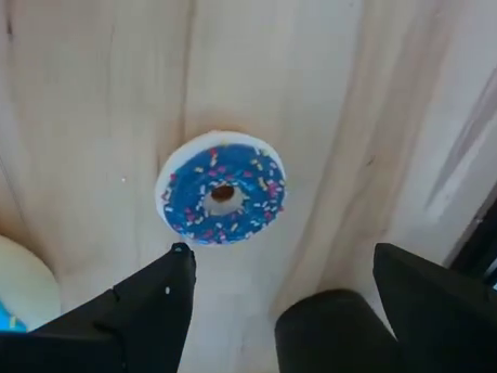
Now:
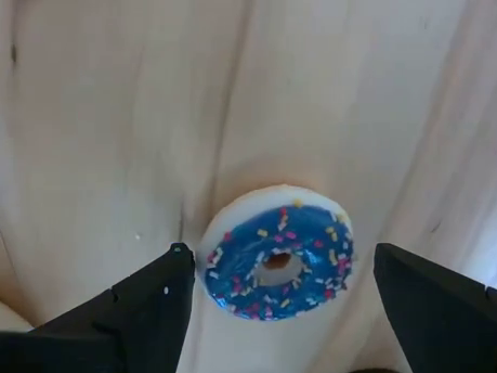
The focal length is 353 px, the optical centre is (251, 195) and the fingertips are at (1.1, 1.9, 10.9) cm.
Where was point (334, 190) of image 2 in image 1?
[277, 132]
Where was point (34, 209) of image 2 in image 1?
[35, 161]
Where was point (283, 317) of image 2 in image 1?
[236, 239]
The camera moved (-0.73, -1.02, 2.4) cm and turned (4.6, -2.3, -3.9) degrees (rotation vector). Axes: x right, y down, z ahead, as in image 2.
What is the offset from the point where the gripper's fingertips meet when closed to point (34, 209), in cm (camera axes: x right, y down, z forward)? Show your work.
Match in image 1: (35, 161)
Lens distortion: small
Without the rotation = (35, 161) rotated by (-4.6, 2.3, 3.9) degrees = (57, 176)
Parallax in y = 176 − 209 = -33 px
Pixels from centre = 176 − 195 = -19 px
Depth = (focal length × move down − pixels from centre × move ahead) / parallax = (353 × (-1.02) − (-19) × 2.4) / (-33) = (-360.06 − (-45.6)) / (-33) = -314.46 / (-33) = 9.5 cm
Right of the camera = (x − centre x) × depth / focal length = (34 − 251) × 9.5 / 353 = -5.8 cm
Down from the camera = (y − centre y) × depth / focal length = (209 − 195) × 9.5 / 353 = 0.4 cm
From the fingertips = (right, down, depth) − fingertips = (-5.8, 0.4, 9.5) − (1.1, 1.9, 10.9) = (-6.9, -1.5, -1.4) cm
Between the fingers? no
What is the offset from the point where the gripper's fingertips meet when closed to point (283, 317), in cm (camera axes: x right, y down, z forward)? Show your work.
Match in image 1: (236, 239)
Lens distortion: small
Without the rotation = (236, 239) rotated by (-4.6, 2.3, 3.9) degrees = (246, 267)
Parallax in y = 267 − 317 = -50 px
Pixels from centre = 267 − 195 = 72 px
Depth = (focal length × move down − pixels from centre × move ahead) / parallax = (353 × (-1.02) − 72 × 2.4) / (-50) = (-360.06 − 172.8) / (-50) = -532.86 / (-50) = 10.7 cm
Right of the camera = (x − centre x) × depth / focal length = (283 − 251) × 10.7 / 353 = 1.0 cm
Down from the camera = (y − centre y) × depth / focal length = (317 − 195) × 10.7 / 353 = 3.7 cm
From the fingertips = (right, down, depth) − fingertips = (1.0, 3.7, 10.7) − (1.1, 1.9, 10.9) = (-0.1, 1.8, -0.2) cm
Between the fingers? maybe
